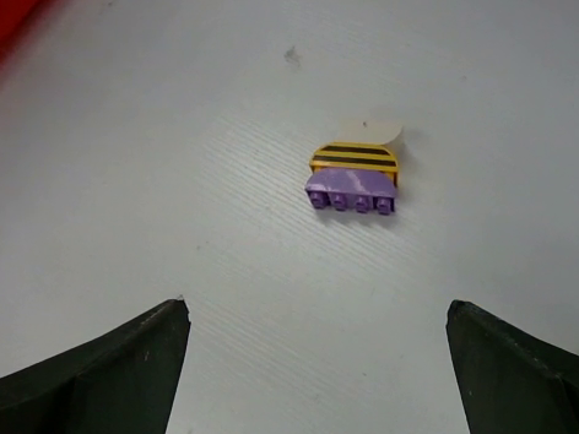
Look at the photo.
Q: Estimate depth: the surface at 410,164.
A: About 359 millimeters.
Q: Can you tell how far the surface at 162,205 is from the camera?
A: About 391 millimeters.
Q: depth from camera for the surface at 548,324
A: About 305 millimeters.
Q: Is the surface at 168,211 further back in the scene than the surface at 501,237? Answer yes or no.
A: Yes.
